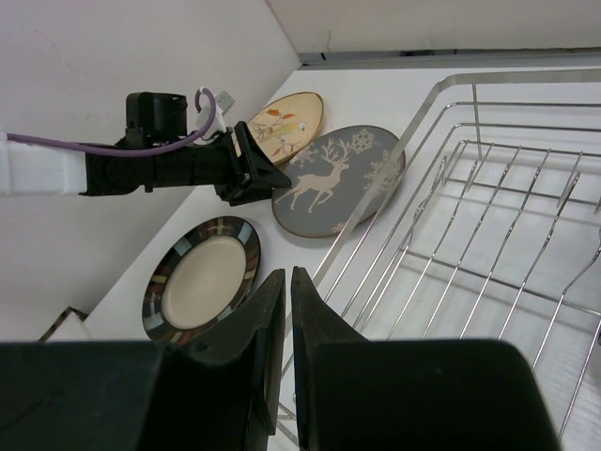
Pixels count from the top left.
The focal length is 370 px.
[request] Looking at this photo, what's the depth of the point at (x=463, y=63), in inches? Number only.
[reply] 23.0
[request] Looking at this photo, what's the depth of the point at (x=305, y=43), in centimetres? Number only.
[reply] 82.4
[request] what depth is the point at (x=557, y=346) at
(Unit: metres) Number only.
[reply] 0.313
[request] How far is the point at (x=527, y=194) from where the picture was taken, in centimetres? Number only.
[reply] 40.3
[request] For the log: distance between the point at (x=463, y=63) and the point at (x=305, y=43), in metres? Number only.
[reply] 0.376
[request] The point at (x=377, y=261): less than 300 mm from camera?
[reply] No.
